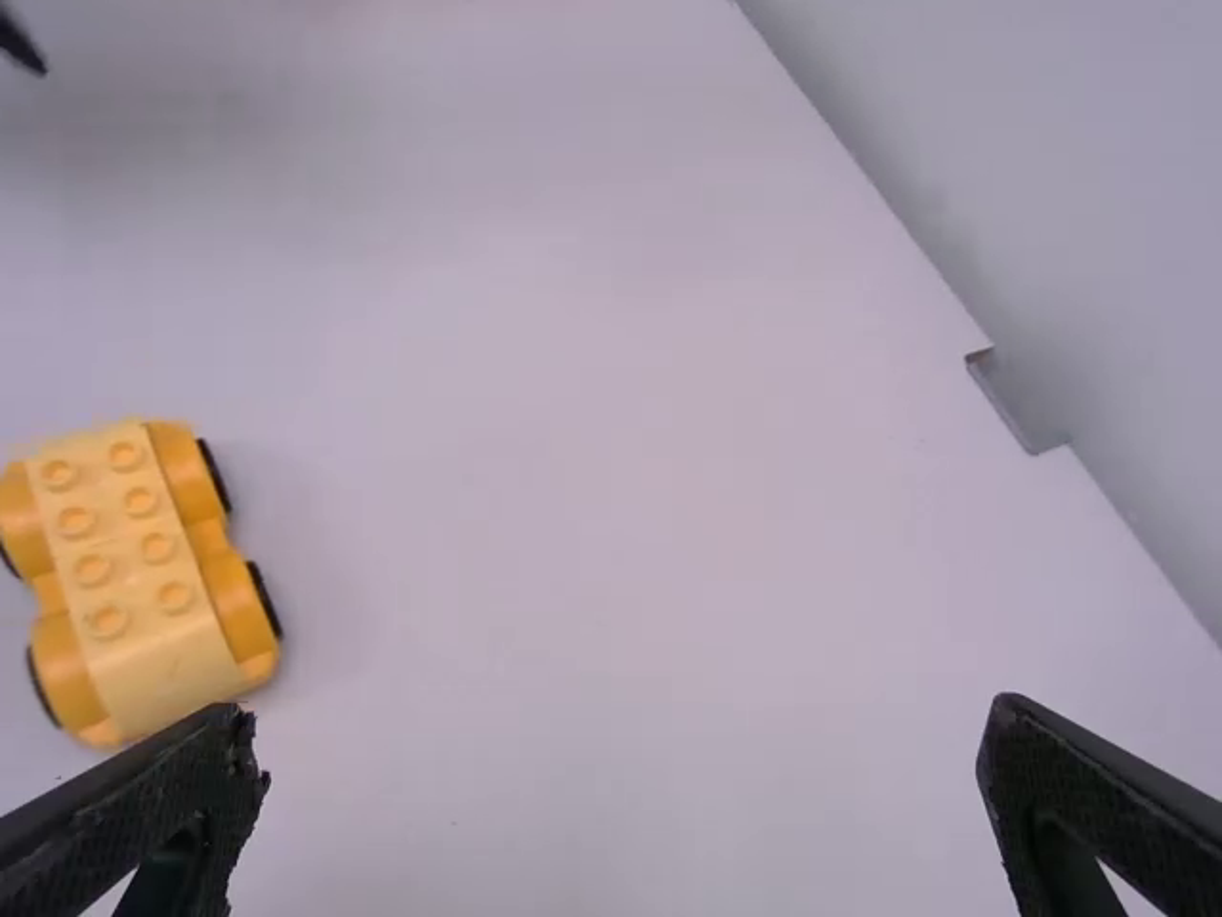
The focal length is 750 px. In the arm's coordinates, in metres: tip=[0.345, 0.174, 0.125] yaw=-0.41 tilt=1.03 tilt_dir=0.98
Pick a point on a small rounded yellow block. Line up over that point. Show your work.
Small rounded yellow block: at (155, 629)
Going straight down, the gripper lands at: (467, 850)
Offset right in the image ≈ -0.093 m
Offset up in the image ≈ 0.049 m
Image right, in the arm's axes = (cos(yaw), sin(yaw)) = (cos(-0.41), sin(-0.41)) = (0.917, -0.399)
Image up, in the arm's axes = (-sin(yaw), cos(yaw)) = (0.399, 0.917)
Move = offset right × image right + offset up × image up = -0.093 × (0.917, -0.399) + 0.049 × (0.399, 0.917) = (-0.066, 0.082) m
Goal = tip + move = (0.345, 0.174) + (-0.066, 0.082) = (0.279, 0.256) m
Distance to move = √((-0.066)² + 0.082²) = 0.105 m
Already lined up (within 0.02 m)? 0.105 ≥ 0.02, so no
